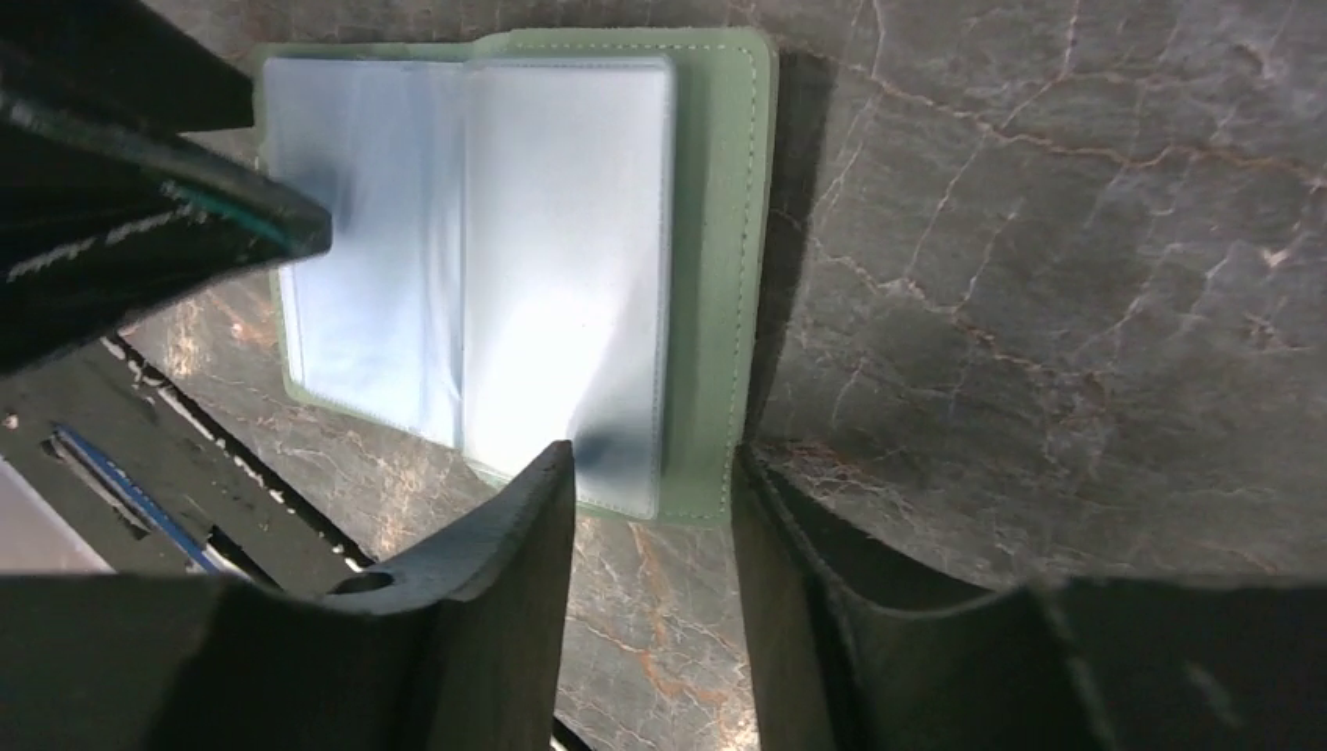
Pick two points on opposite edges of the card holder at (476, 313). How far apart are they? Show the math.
Physical span ~ 9.4 cm
Opposite edges: (469, 61), (469, 459)
Span in the image = 459 - 61 = 398 px
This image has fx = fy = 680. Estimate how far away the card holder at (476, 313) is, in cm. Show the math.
Distance from the camera = focal length * physical span / span in the image = 680 * 9.4 / 398 = 16.1 cm
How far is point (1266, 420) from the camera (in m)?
0.11
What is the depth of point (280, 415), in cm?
22.9
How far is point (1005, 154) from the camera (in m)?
0.12
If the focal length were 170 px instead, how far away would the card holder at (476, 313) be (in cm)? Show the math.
Distance from the camera = focal length * physical span / span in the image = 170 * 9.4 / 398 = 4.0 cm
